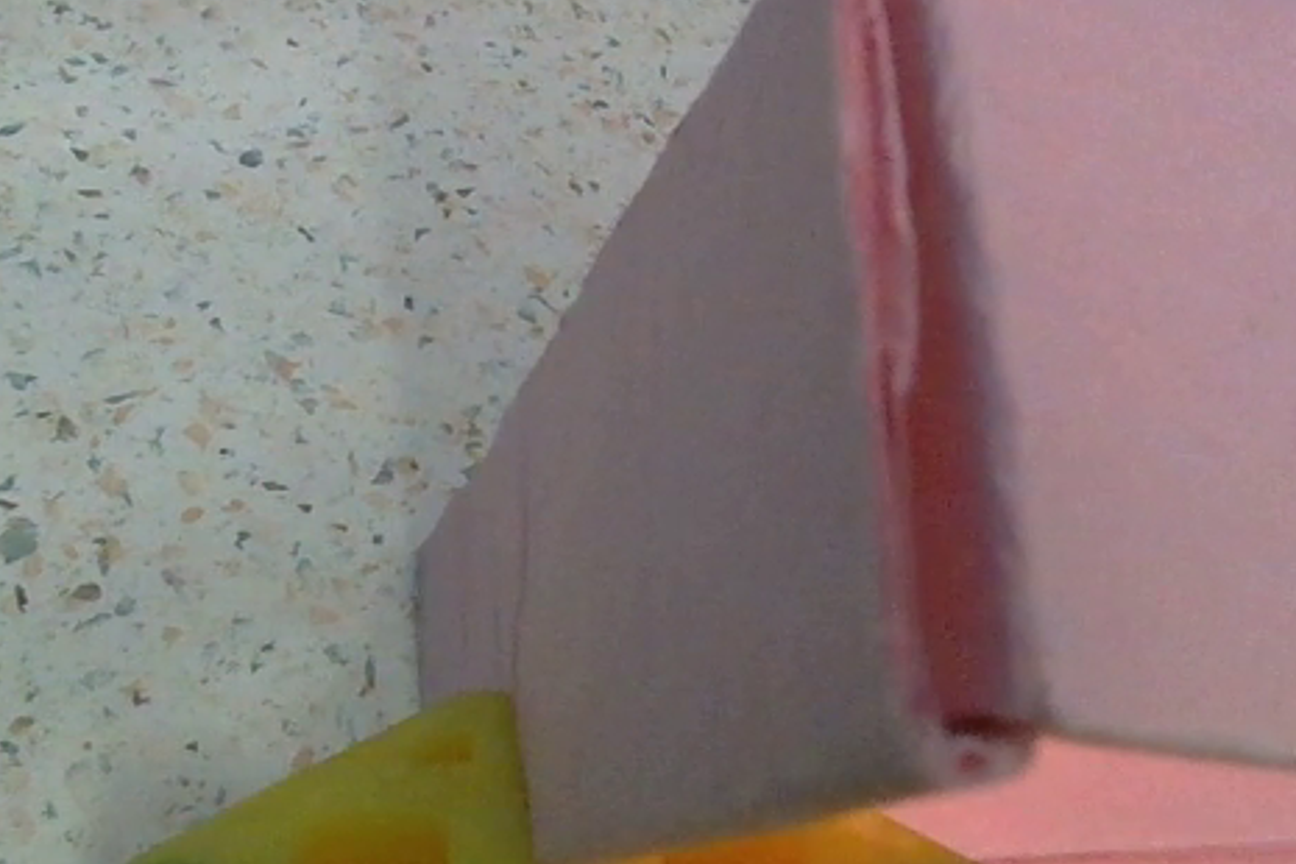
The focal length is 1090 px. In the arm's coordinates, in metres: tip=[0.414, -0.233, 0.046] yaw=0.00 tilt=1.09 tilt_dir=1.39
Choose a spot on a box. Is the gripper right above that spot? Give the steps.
Box: at (1091, 394)
Spot straight below the gripper: (546, 759)
Error right in the picture ≈ -0.002 m
Error up in the picture ≈ -0.003 m
Picture right, in the arm's axes = (cos(yaw), sin(yaw)) = (cos(0.00), sin(0.00)) = (1.000, 0.000)
Picture up, in the arm's axes = (-sin(yaw), cos(yaw)) = (0.000, 1.000)
Move = error right × picture right + error up × picture up = -0.002 × (1.000, 0.000) + (-0.003) × (0.000, 1.000) = (-0.002, -0.003) m
New position = tip + move = (0.414, -0.233) + (-0.002, -0.003) = (0.412, -0.236) m
Length of the move = √((-0.002)² + (-0.003)²) = 0.004 m
Lined up (within 0.02 m)? 0.004 < 0.02, so yes
